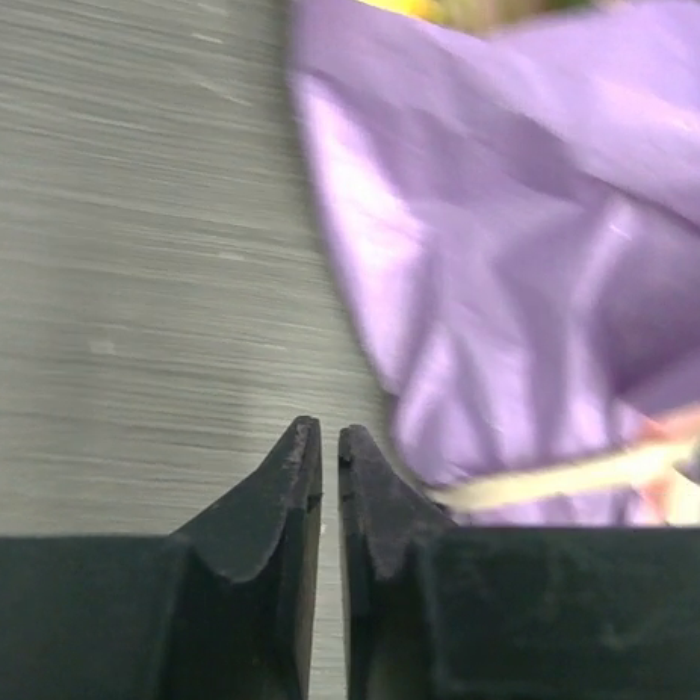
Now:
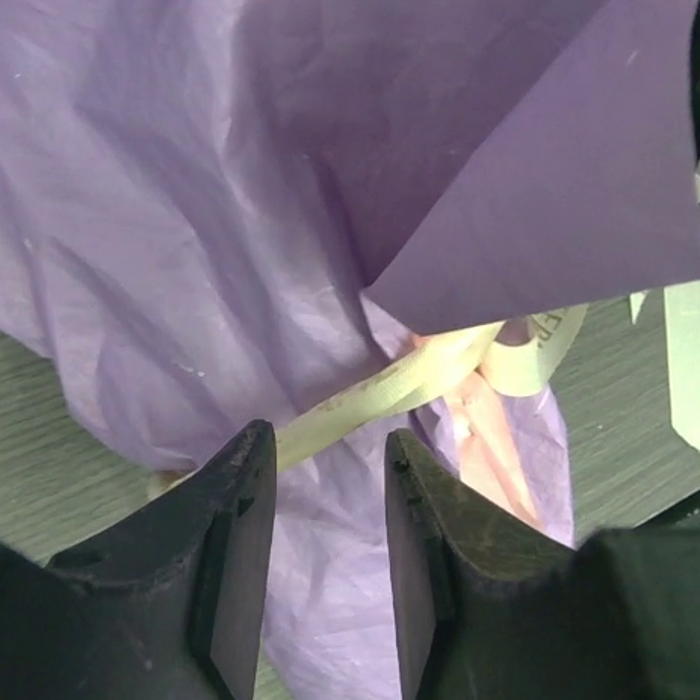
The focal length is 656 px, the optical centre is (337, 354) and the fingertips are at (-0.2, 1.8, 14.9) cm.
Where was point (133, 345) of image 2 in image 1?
[458, 401]
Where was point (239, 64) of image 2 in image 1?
[605, 272]
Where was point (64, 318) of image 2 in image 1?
[430, 370]
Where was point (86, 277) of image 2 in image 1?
[456, 353]
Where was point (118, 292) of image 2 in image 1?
[472, 367]
